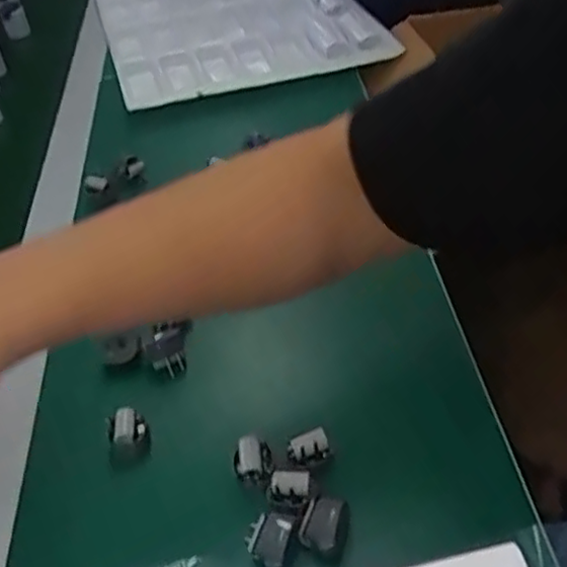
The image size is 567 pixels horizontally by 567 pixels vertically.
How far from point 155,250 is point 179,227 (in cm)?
1.8

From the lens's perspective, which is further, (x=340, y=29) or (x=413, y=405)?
(x=340, y=29)

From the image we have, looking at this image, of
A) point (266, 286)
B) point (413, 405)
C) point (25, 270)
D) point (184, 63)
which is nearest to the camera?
point (25, 270)

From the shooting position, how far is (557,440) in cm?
73.9

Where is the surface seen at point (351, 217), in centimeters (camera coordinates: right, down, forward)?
(3.9, -3.8, 39.8)

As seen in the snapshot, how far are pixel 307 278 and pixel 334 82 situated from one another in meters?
0.445

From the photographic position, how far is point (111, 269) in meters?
0.350

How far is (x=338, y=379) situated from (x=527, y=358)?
0.226m

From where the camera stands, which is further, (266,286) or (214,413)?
(214,413)

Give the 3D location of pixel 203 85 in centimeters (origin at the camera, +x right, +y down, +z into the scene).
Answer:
(-8.7, -21.4, 74.8)

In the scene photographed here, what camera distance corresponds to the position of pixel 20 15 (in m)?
1.038

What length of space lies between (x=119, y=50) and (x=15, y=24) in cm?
29.8

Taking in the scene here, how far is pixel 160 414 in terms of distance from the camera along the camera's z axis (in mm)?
495

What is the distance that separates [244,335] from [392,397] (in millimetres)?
153

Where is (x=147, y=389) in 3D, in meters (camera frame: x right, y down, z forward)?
(-0.093, 0.073, 0.482)

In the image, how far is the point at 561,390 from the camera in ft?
2.329

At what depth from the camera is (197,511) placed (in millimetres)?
547

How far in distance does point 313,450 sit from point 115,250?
0.541 ft

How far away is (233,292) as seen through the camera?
15.17 inches

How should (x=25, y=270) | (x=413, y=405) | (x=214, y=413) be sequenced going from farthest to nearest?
(x=413, y=405) → (x=214, y=413) → (x=25, y=270)

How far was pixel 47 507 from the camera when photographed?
1.577 ft

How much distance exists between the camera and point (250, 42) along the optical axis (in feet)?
2.795

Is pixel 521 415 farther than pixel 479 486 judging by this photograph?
Yes
